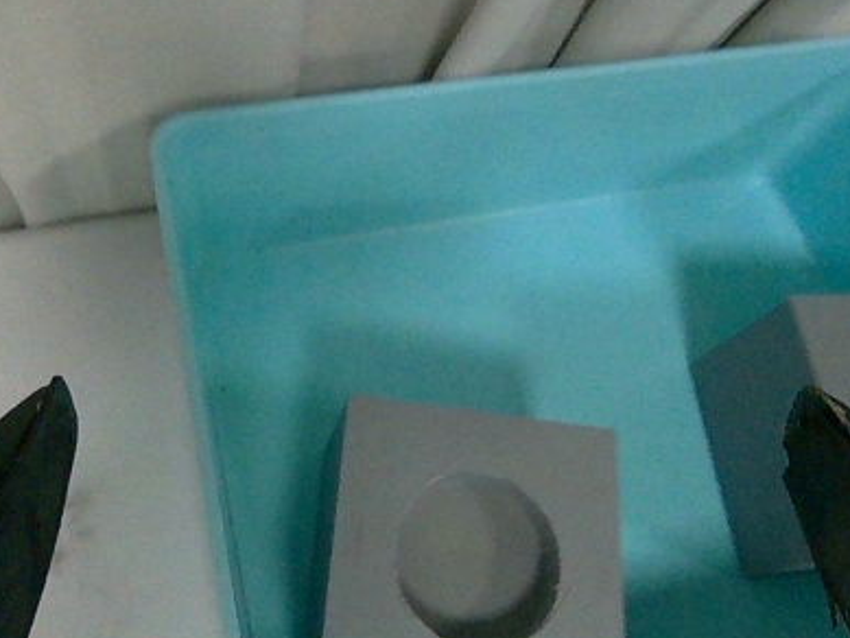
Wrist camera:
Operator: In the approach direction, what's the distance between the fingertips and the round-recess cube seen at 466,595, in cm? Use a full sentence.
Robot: Ignoring sideways offset, the round-recess cube seen at 466,595 is ahead of the fingertips along the tool axis by 9.2 cm.
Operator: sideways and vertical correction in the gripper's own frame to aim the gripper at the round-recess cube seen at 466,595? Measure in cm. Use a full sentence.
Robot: The in-plane displacement from the gripper axis to the round-recess cube seen at 466,595 amounts to 3.2 cm to the right and 16.3 cm down.
